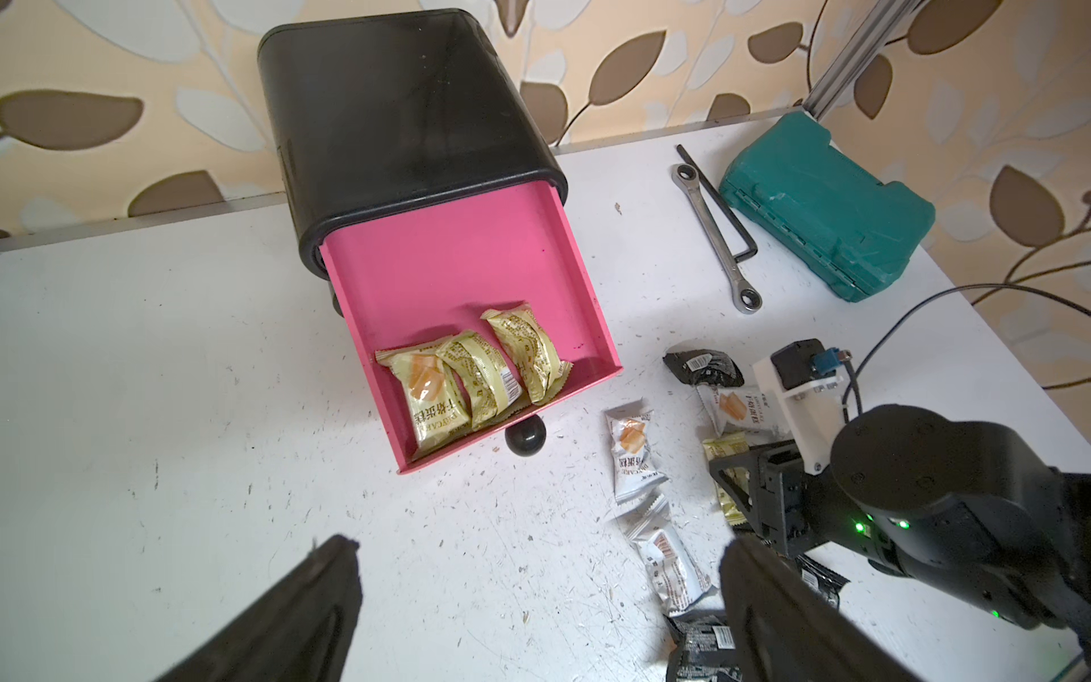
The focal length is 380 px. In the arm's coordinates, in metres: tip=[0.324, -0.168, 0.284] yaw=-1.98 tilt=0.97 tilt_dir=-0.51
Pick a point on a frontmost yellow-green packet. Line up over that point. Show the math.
Frontmost yellow-green packet: pixel (528, 346)
Spot straight below the gripper: (499, 555)
Offset right in the image ≈ 0.010 m
Offset up in the image ≈ 0.130 m
Image right, in the arm's axes = (cos(yaw), sin(yaw)) = (cos(-1.98), sin(-1.98)) = (-0.398, -0.917)
Image up, in the arm's axes = (-sin(yaw), cos(yaw)) = (0.917, -0.398)
Move = offset right × image right + offset up × image up = 0.010 × (-0.398, -0.917) + 0.130 × (0.917, -0.398) = (0.115, -0.061) m
Goal = tip + move = (0.324, -0.168) + (0.115, -0.061) = (0.439, -0.229) m
Distance to move = √(0.115² + (-0.061)²) = 0.130 m
Lined up before moving (within 0.02 m)? 0.130 ≥ 0.02, so no
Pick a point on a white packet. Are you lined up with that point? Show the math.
White packet: pixel (679, 581)
Spot straight below the gripper: (499, 555)
Offset right in the image ≈ 0.156 m
Offset up in the image ≈ -0.020 m
Image right, in the arm's axes = (cos(yaw), sin(yaw)) = (cos(-1.98), sin(-1.98)) = (-0.398, -0.917)
Image up, in the arm's axes = (-sin(yaw), cos(yaw)) = (0.917, -0.398)
Move = offset right × image right + offset up × image up = 0.156 × (-0.398, -0.917) + (-0.020) × (0.917, -0.398) = (-0.080, -0.135) m
Goal = tip + move = (0.324, -0.168) + (-0.080, -0.135) = (0.244, -0.303) m
Distance to move = √((-0.080)² + (-0.135)²) = 0.157 m
Lined up (within 0.02 m)? 0.157 ≥ 0.02, so no
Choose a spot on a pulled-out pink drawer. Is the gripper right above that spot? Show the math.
Pulled-out pink drawer: pixel (422, 268)
Spot straight below the gripper: (499, 555)
Offset right in the image ≈ -0.074 m
Offset up in the image ≈ 0.183 m
Image right, in the arm's axes = (cos(yaw), sin(yaw)) = (cos(-1.98), sin(-1.98)) = (-0.398, -0.917)
Image up, in the arm's axes = (-sin(yaw), cos(yaw)) = (0.917, -0.398)
Move = offset right × image right + offset up × image up = -0.074 × (-0.398, -0.917) + 0.183 × (0.917, -0.398) = (0.197, -0.005) m
Goal = tip + move = (0.324, -0.168) + (0.197, -0.005) = (0.521, -0.173) m
Distance to move = √(0.197² + (-0.005)²) = 0.197 m
Lined up (within 0.02 m)? 0.197 ≥ 0.02, so no
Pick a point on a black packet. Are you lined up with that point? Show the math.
Black packet: pixel (702, 365)
Spot straight below the gripper: (499, 555)
Offset right in the image ≈ 0.202 m
Offset up in the image ≈ 0.163 m
Image right, in the arm's axes = (cos(yaw), sin(yaw)) = (cos(-1.98), sin(-1.98)) = (-0.398, -0.917)
Image up, in the arm's axes = (-sin(yaw), cos(yaw)) = (0.917, -0.398)
Move = offset right × image right + offset up × image up = 0.202 × (-0.398, -0.917) + 0.163 × (0.917, -0.398) = (0.069, -0.250) m
Goal = tip + move = (0.324, -0.168) + (0.069, -0.250) = (0.393, -0.418) m
Distance to move = √(0.069² + (-0.250)²) = 0.259 m
Lined up (within 0.02 m)? 0.259 ≥ 0.02, so no
